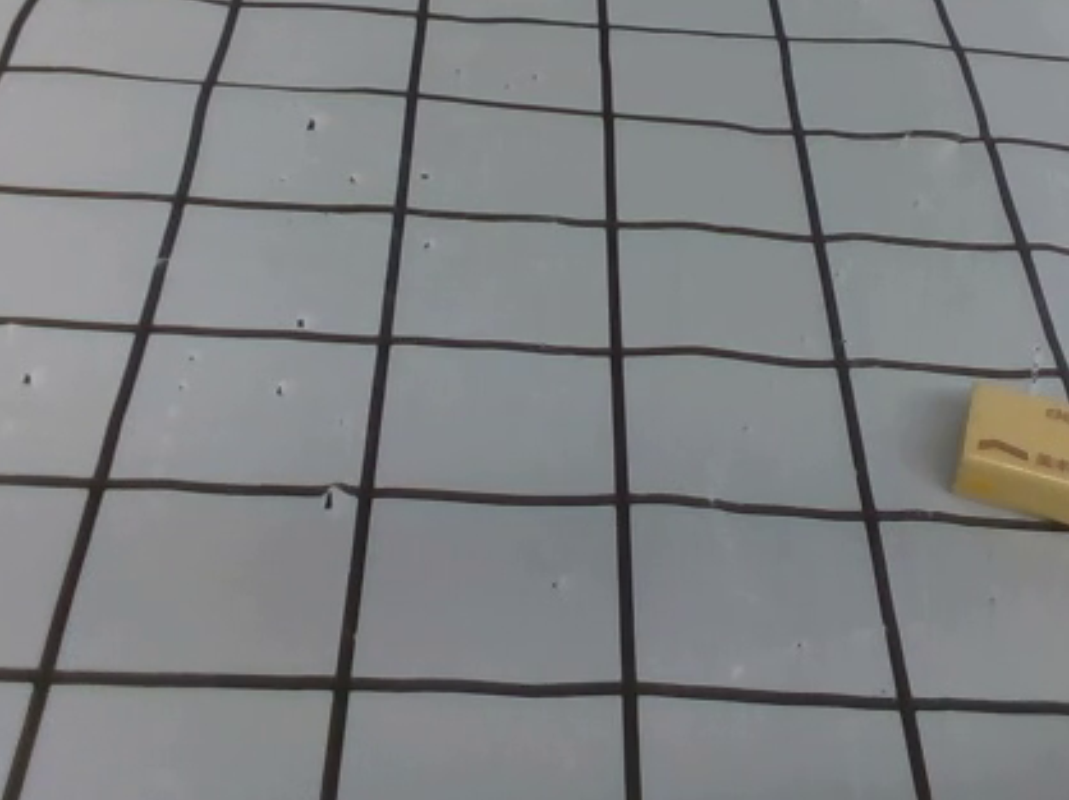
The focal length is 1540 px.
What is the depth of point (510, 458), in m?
0.295
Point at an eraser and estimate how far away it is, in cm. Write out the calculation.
Location: (1042, 456)
Edge pixels: (1035, 513), (1066, 405)
Apparent span = √((1066 − 1035)² + (513 − 405)²) = 112 px
Physical span ≈ 2.2 cm
Distance = focal length × physical span / apparent span = 1540 × 2.2 / 112 = 30.3 cm
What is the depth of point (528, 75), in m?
0.387
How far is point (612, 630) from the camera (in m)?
0.270
